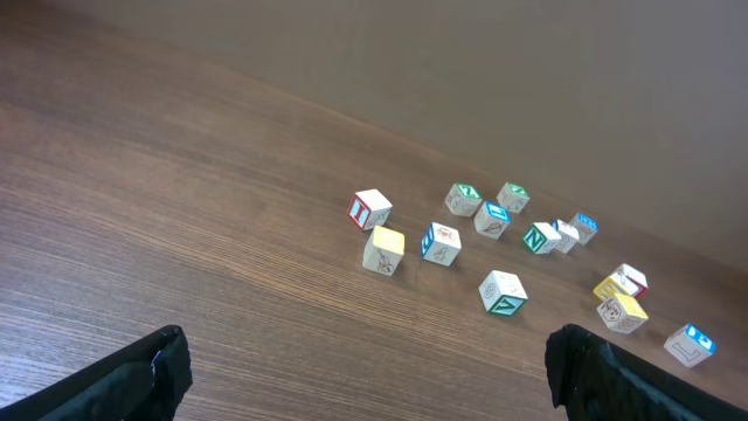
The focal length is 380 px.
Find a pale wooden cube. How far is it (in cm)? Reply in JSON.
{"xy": [386, 244], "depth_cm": 34.3}
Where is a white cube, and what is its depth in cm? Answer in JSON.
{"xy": [440, 244], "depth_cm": 38.3}
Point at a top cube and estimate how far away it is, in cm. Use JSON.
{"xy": [369, 208], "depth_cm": 38.0}
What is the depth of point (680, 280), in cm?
58.2
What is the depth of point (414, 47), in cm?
54.5
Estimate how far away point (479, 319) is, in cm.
35.4
